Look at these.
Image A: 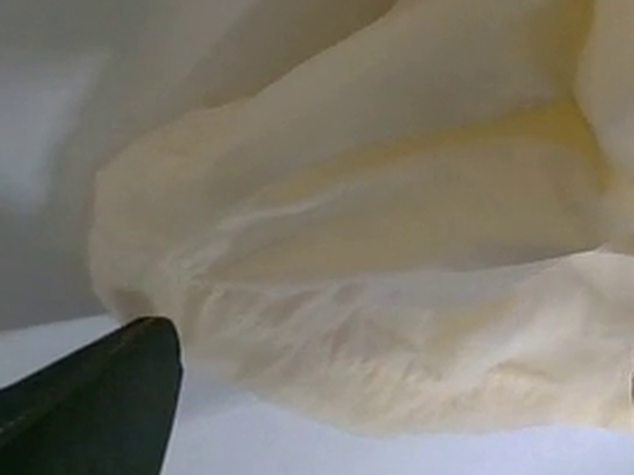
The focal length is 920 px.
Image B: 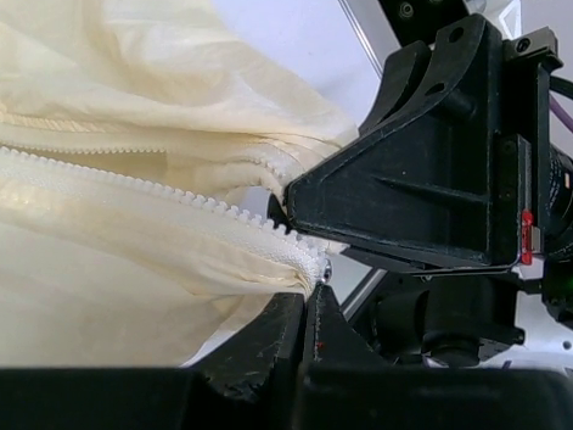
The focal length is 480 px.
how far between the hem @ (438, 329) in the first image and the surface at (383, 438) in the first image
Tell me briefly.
approx 3.4 centimeters
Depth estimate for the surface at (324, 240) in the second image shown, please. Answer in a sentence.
I'd say 15.5 centimeters.
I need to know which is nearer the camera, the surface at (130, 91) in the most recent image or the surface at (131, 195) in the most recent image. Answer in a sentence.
The surface at (131, 195) in the most recent image is nearer the lens.
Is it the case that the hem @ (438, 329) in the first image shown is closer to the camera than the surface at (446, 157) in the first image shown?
no
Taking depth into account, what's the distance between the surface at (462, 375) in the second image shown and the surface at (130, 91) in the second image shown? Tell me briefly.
Roughly 31.0 centimeters in a straight line.
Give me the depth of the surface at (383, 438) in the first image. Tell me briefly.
Maybe 21.4 centimeters.
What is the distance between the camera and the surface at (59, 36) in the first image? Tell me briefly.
12.8 centimeters.
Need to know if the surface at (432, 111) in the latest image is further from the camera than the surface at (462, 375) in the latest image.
yes
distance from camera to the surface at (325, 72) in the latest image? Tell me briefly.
Approximately 54.0 centimeters.
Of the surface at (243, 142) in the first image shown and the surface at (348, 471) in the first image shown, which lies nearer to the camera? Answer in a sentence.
The surface at (243, 142) in the first image shown is nearer the lens.
